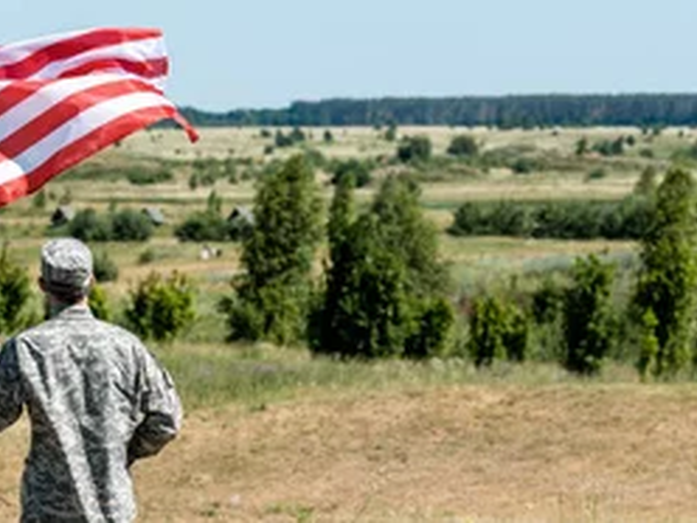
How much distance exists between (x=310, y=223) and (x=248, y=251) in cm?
185

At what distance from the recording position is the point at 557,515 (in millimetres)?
18256

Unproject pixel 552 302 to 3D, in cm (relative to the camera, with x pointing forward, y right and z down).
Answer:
(5185, 505, 101)

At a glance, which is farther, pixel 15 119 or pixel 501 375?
pixel 501 375

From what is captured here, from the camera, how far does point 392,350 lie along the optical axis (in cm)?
5009

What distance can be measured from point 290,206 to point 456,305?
9572 mm

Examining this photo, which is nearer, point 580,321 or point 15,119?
point 15,119

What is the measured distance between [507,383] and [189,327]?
27.3 meters

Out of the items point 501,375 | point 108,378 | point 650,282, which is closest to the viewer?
point 108,378

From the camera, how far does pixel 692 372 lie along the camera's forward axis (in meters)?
38.7

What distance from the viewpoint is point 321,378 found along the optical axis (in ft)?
107

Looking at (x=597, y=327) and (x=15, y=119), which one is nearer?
(x=15, y=119)

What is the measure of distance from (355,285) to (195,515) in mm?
32332

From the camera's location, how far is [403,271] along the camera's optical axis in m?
51.0

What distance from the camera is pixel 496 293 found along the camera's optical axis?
190 ft

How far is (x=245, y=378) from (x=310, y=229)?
22742 mm

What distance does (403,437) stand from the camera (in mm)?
24235

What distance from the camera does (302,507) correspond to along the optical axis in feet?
66.0

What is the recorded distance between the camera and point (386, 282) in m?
50.3

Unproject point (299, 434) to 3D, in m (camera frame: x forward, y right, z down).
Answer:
(24.59, -0.58, 2.04)

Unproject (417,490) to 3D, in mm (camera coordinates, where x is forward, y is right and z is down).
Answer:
(21830, 719, 2392)

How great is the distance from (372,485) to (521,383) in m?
6.82

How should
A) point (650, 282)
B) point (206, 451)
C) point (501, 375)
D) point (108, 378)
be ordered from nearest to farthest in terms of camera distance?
point (108, 378) < point (206, 451) < point (501, 375) < point (650, 282)
